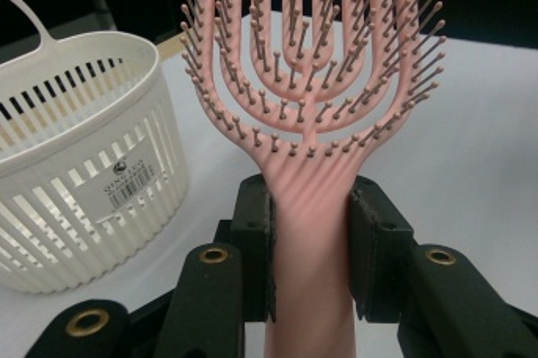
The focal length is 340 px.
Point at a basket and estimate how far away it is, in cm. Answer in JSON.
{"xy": [66, 176], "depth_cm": 16.1}
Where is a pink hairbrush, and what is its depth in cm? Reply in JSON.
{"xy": [309, 167], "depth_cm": 8.2}
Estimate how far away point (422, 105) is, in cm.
33.2
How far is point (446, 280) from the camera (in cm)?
6.2
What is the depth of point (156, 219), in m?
0.22
